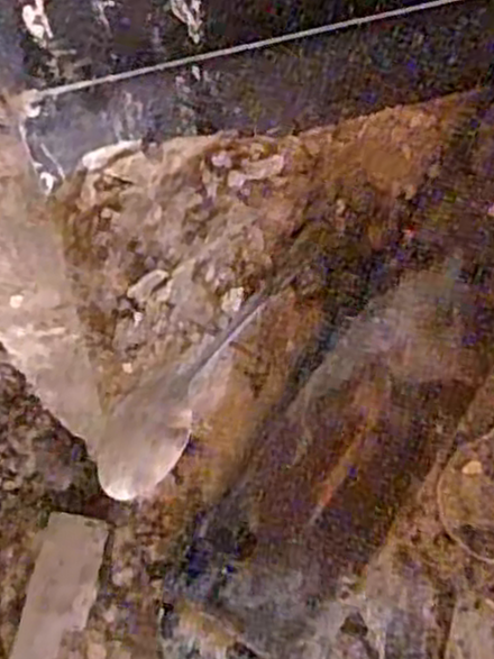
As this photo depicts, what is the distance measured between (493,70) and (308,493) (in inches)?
8.86

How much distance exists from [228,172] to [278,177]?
27 mm

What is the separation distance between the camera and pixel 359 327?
1.229 ft

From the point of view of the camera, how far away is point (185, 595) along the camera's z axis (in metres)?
0.339

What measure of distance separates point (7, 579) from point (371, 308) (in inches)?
32.48

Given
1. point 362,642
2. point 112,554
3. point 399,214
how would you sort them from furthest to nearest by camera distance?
point 112,554 → point 399,214 → point 362,642

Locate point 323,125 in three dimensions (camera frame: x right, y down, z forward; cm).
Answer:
(3.9, -10.3, 41.0)

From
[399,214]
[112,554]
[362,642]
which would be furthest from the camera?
[112,554]

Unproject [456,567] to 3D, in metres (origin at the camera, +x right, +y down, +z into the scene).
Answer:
(0.090, 0.101, 0.353)

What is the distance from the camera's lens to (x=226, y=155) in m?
0.393

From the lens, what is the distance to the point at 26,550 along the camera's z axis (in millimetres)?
1060

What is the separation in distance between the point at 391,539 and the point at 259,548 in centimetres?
5.8

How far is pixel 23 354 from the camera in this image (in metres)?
0.635

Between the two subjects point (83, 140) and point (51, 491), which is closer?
point (83, 140)

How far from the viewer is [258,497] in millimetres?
353

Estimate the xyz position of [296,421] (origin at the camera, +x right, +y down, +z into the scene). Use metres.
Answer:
(0.022, 0.041, 0.366)

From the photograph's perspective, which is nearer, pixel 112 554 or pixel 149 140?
pixel 149 140

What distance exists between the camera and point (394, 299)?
37.8 centimetres

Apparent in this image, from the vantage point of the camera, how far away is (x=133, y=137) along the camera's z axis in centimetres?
37.0

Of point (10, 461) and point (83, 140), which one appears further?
point (10, 461)

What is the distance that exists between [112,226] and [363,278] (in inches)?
4.67

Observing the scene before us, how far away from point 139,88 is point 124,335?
0.353 ft

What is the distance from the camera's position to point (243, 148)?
0.396 metres
